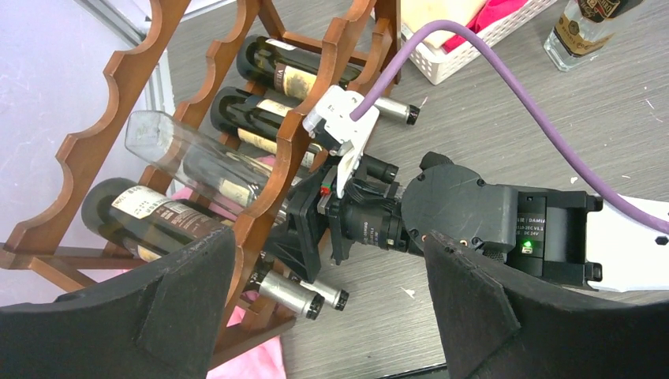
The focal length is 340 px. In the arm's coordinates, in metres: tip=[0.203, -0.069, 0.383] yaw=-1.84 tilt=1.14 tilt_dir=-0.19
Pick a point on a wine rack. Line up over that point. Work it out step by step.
Wine rack: at (31, 252)
Spot straight below the gripper: (377, 267)
Error right in the image ≈ -0.313 m
Error up in the image ≈ 0.007 m
Image right, in the arm's axes = (cos(yaw), sin(yaw)) = (cos(-1.84), sin(-1.84)) = (-0.266, -0.964)
Image up, in the arm's axes = (-sin(yaw), cos(yaw)) = (0.964, -0.266)
Move = error right × image right + error up × image up = -0.313 × (-0.266, -0.964) + 0.007 × (0.964, -0.266) = (0.090, 0.300) m
Target = tip + move = (0.203, -0.069) + (0.090, 0.300) = (0.293, 0.231) m
Distance to move = √(0.090² + 0.300²) = 0.313 m
Lined up before the move (within 0.02 m)? 0.313 ≥ 0.02, so no
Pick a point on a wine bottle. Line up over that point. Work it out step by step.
Wine bottle: at (147, 223)
Spot straight below the gripper: (377, 267)
Error right in the image ≈ -0.234 m
Error up in the image ≈ 0.041 m
Image right, in the arm's axes = (cos(yaw), sin(yaw)) = (cos(-1.84), sin(-1.84)) = (-0.266, -0.964)
Image up, in the arm's axes = (-sin(yaw), cos(yaw)) = (0.964, -0.266)
Move = error right × image right + error up × image up = -0.234 × (-0.266, -0.964) + 0.041 × (0.964, -0.266) = (0.102, 0.215) m
Target = tip + move = (0.203, -0.069) + (0.102, 0.215) = (0.305, 0.146) m
Distance to move = √(0.102² + 0.215²) = 0.238 m
Lined up before the move (within 0.02 m)? 0.238 ≥ 0.02, so no
